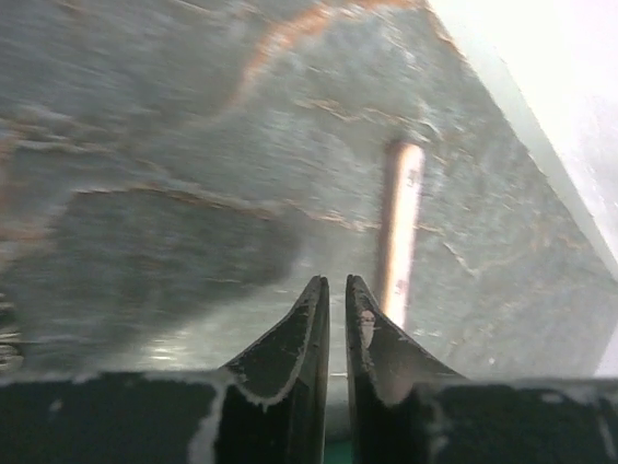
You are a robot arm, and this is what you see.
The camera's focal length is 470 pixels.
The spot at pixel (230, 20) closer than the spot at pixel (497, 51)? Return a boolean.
true
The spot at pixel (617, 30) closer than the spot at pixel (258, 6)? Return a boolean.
false
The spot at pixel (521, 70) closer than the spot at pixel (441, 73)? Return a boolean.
false
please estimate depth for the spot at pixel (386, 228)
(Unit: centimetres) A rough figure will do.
approx. 18cm
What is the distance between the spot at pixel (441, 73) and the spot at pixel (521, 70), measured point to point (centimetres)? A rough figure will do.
approx. 7cm
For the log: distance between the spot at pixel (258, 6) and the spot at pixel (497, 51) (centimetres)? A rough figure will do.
approx. 12cm
